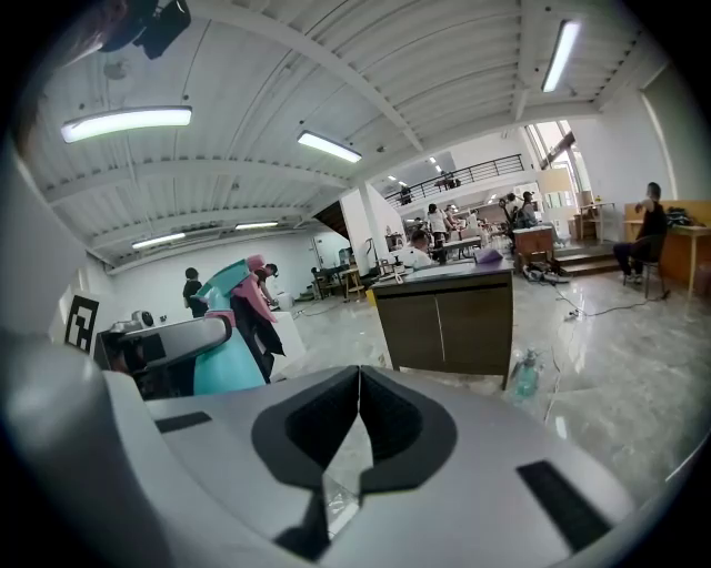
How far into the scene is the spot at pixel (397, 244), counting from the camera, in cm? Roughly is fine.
about 435 centimetres
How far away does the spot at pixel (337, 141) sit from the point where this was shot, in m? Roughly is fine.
about 2.23 metres
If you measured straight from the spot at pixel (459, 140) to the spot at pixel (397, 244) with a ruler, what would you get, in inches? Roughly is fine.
about 109 inches
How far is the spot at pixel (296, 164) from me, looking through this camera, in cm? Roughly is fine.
about 256 centimetres
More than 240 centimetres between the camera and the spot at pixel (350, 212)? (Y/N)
Y
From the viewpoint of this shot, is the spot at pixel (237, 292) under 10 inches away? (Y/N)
Y
